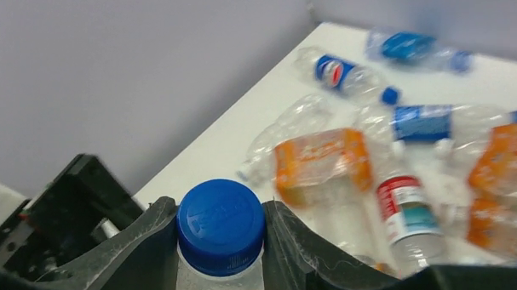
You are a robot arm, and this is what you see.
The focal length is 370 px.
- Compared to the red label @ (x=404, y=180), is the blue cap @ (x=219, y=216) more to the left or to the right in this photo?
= left
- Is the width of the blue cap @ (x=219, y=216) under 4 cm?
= Yes.
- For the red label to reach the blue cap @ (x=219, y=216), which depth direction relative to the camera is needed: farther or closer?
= closer
